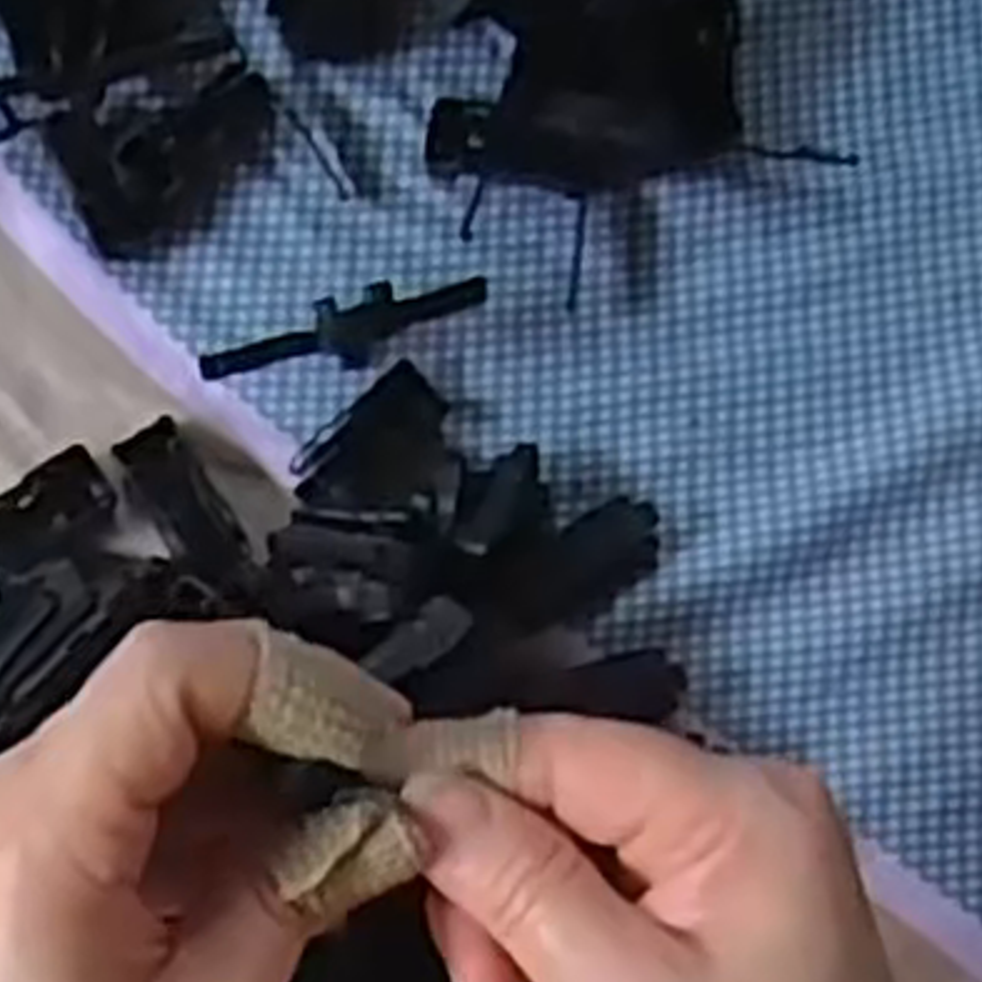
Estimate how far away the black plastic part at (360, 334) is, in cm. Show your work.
Opposite edges: (203, 378), (489, 286)
Real span ≈ 8.6 cm
Span in pixels = √((489 - 203)² + (378 - 286)²) = 300 px
Focal length ≈ 1770 px
Distance = focal length · real span / span in pixels = 1770 · 8.6 / 300 = 50.7 cm
